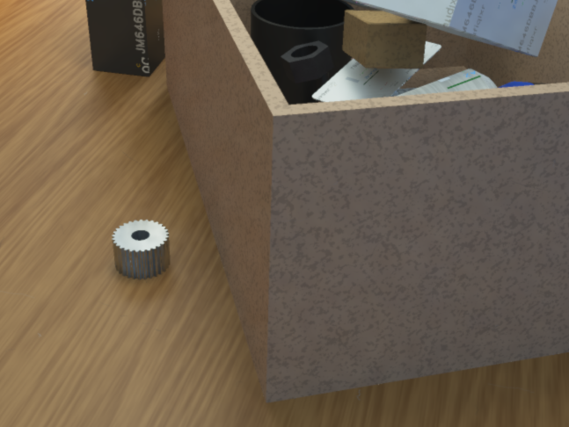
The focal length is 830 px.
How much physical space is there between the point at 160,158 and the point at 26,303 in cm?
18.8

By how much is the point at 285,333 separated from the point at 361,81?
0.773 feet

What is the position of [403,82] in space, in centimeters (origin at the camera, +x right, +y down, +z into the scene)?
(8.2, -9.1, 57.0)

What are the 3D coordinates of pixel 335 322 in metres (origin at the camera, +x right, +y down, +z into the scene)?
(0.026, 0.056, 0.418)

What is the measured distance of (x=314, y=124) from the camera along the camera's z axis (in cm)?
35.1

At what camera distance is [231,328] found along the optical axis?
0.49m

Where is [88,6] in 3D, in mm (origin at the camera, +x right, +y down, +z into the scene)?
(-176, -186, 748)

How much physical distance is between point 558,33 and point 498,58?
10.1 cm

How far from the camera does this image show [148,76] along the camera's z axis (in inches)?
30.51

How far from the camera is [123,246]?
51.4cm

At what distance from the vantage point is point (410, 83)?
0.78 meters

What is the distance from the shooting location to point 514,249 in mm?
421

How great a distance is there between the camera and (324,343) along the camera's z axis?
425 mm

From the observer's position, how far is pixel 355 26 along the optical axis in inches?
21.80

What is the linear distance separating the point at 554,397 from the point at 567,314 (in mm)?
47

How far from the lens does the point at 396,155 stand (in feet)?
1.22
